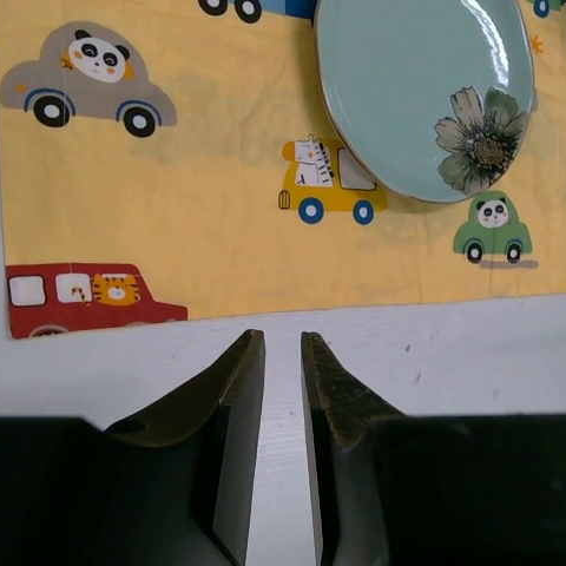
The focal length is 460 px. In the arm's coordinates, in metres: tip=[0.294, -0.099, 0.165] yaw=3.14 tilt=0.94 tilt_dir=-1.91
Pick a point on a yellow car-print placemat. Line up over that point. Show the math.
Yellow car-print placemat: at (212, 212)
Where the gripper would land: (191, 310)
Error right in the image ≈ 0.014 m
Error up in the image ≈ 0.061 m
Image right, in the arm's axes = (cos(yaw), sin(yaw)) = (cos(3.14), sin(3.14)) = (-1.000, 0.002)
Image up, in the arm's axes = (-sin(yaw), cos(yaw)) = (-0.002, -1.000)
Move = error right × image right + error up × image up = 0.014 × (-1.000, 0.002) + 0.061 × (-0.002, -1.000) = (-0.014, -0.061) m
Target = tip + move = (0.294, -0.099) + (-0.014, -0.061) = (0.280, -0.160) m
Length of the move = √((-0.014)² + (-0.061)²) = 0.063 m
Lined up to begin with (within 0.02 m)? 0.063 ≥ 0.02, so no
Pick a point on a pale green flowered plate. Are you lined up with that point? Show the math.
Pale green flowered plate: at (413, 81)
Where the gripper would land: (191, 310)
Error right in the image ≈ 0.164 m
Error up in the image ≈ 0.164 m
Image right, in the arm's axes = (cos(yaw), sin(yaw)) = (cos(3.14), sin(3.14)) = (-1.000, 0.002)
Image up, in the arm's axes = (-sin(yaw), cos(yaw)) = (-0.002, -1.000)
Move = error right × image right + error up × image up = 0.164 × (-1.000, 0.002) + 0.164 × (-0.002, -1.000) = (-0.164, -0.164) m
Target = tip + move = (0.294, -0.099) + (-0.164, -0.164) = (0.130, -0.263) m
Length of the move = √((-0.164)² + (-0.164)²) = 0.232 m
Lined up (within 0.02 m)? 0.232 ≥ 0.02, so no
